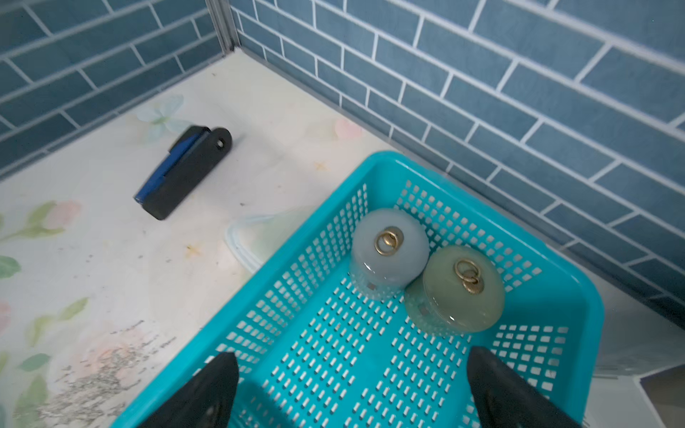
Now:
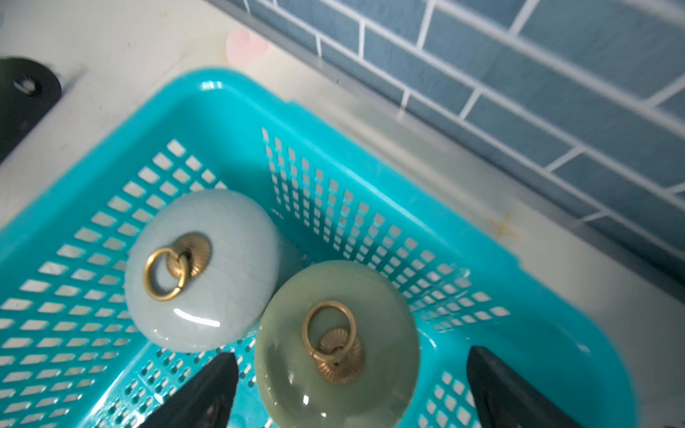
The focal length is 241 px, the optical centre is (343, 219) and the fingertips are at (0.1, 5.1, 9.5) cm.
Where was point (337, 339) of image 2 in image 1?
[471, 274]
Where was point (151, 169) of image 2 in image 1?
[355, 197]
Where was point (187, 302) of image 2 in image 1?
[396, 257]
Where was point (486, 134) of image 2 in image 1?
[503, 191]
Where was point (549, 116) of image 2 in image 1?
[541, 183]
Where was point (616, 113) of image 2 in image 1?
[576, 184]
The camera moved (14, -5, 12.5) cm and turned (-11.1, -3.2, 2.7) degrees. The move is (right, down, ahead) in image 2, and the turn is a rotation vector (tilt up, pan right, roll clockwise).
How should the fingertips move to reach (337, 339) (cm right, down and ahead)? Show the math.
In image 1: (471, 274)
Lens distortion: small
Without the rotation = (471, 274) rotated by (11.1, 3.2, -2.7) degrees = (487, 221)
Parallax in x = 487 − 337 = 150 px
Pixels from centre = 487 − 343 = 144 px
Depth = (focal length × move right − pixels from centre × move ahead) / parallax = (241 × 14 − 144 × 12.5) / 150 = (3374 − 1800) / 150 = 1574 / 150 = 10.5 cm
Right of the camera ≈ -0.2 cm
Down from the camera ≈ 4.9 cm
From the fingertips = (right, down, depth) − fingertips = (-0.2, 4.9, 10.5) − (0.1, 5.1, 9.5) = (-0.3, -0.2, 1.0) cm
Between the fingers? maybe
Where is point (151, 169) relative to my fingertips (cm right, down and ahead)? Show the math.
In image 1: (355, 197)
Lens distortion: small
Without the rotation = (355, 197) rotated by (11.1, 3.2, -2.7) degrees = (367, 147)
Parallax in x = 367 − 151 = 216 px
Pixels from centre = 367 − 343 = 24 px
Depth = (focal length × move right − pixels from centre × move ahead) / parallax = (241 × 14 − 24 × 12.5) / 216 = (3374 − 300) / 216 = 3074 / 216 = 14.2 cm
Right of the camera ≈ -11.4 cm
Down from the camera ≈ -2.8 cm
From the fingertips = (right, down, depth) − fingertips = (-11.4, -2.8, 14.2) − (0.1, 5.1, 9.5) = (-11.5, -7.9, 4.7) cm
Between the fingers? no
